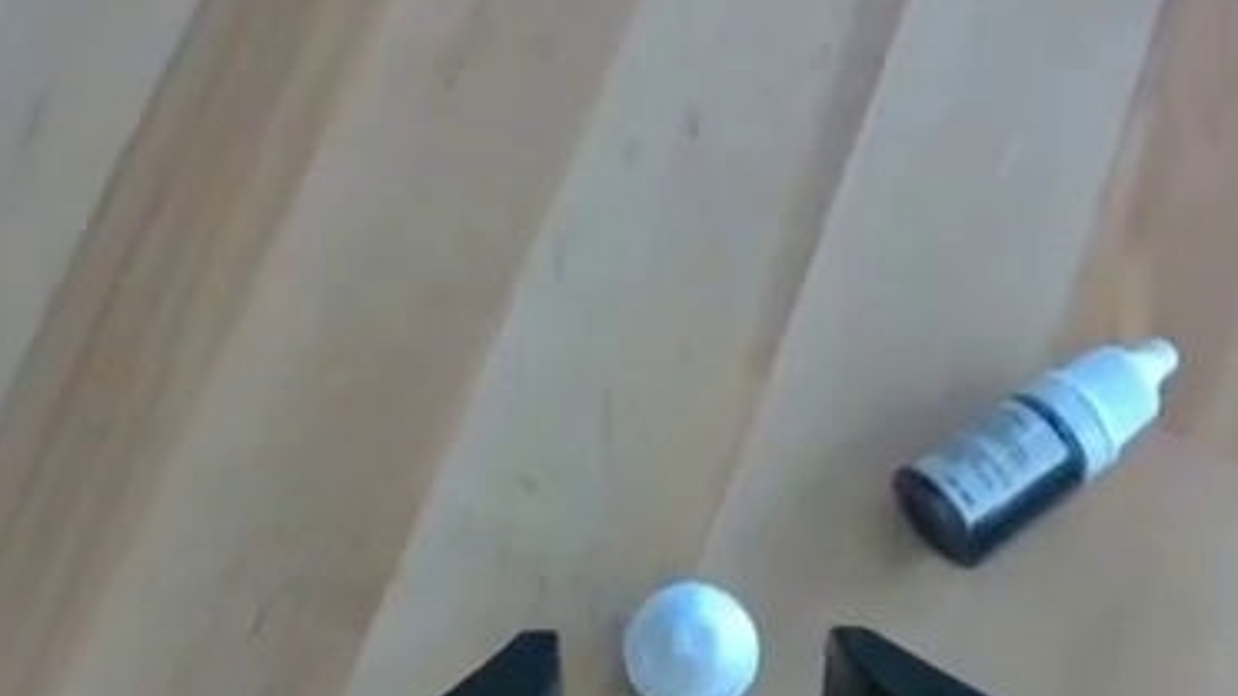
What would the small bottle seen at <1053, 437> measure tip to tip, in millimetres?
50 mm
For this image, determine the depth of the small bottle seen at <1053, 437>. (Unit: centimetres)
16.2 cm
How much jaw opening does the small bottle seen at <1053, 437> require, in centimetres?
1.7 cm
